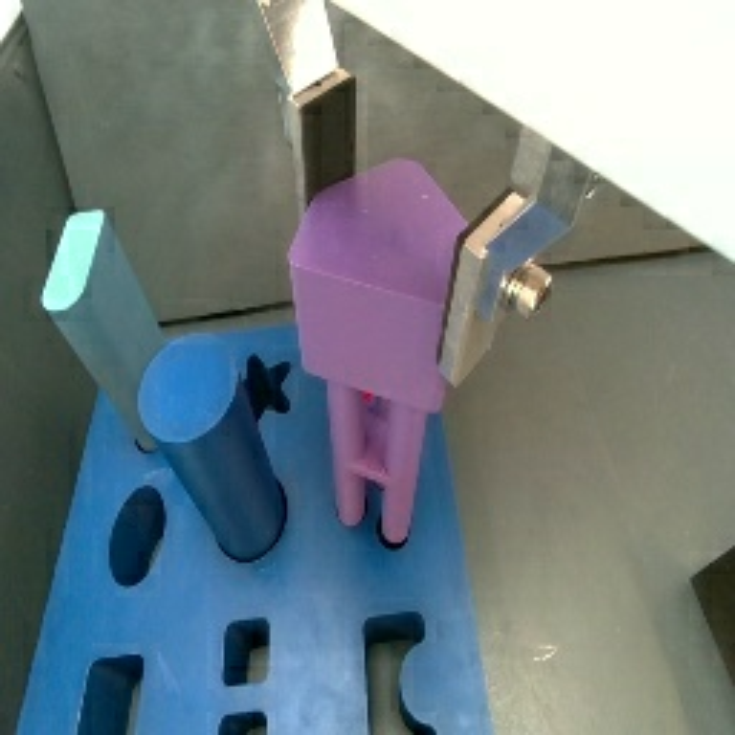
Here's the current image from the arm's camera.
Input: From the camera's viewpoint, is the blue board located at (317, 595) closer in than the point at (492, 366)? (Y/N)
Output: Y.
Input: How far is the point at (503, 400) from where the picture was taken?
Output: I'd estimate 34.6 centimetres.
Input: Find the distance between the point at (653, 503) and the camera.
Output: Around 30.4 centimetres.
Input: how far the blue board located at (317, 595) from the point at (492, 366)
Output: approx 20.0 centimetres
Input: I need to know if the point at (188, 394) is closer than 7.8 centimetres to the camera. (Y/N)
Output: N.
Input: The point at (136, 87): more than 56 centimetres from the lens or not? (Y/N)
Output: N.
